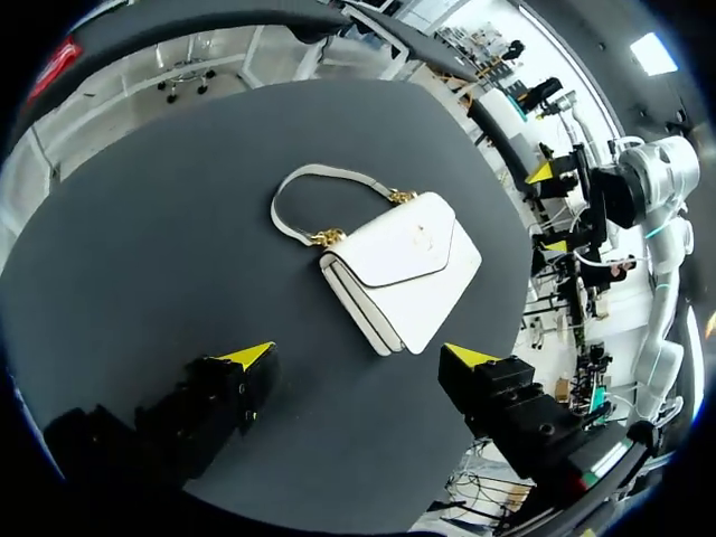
- How distant is the bag @ (404, 265) from the spot at pixel (186, 162), in mm? A rough figure will do.
- 277 millimetres.
- closer one? the spot at pixel (271, 207) / the spot at pixel (182, 358)
- The spot at pixel (182, 358).
- Camera distance of the bag @ (404, 265), in mm? A rough figure will do.
- 240 millimetres.
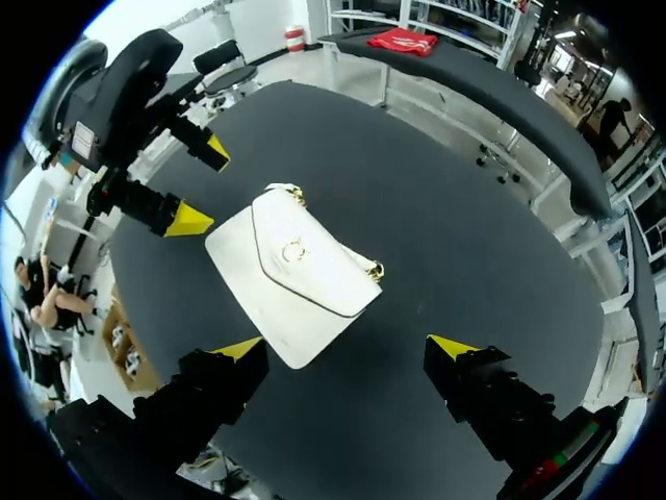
- How distant is the spot at pixel (165, 253) from the bag @ (296, 271), in mm? A rough figure will do.
- 292 millimetres.
- closer one? the spot at pixel (335, 251) / the spot at pixel (509, 240)
- The spot at pixel (335, 251).
- Camera distance of the bag @ (296, 271), in mm? A rough figure will do.
- 232 millimetres.
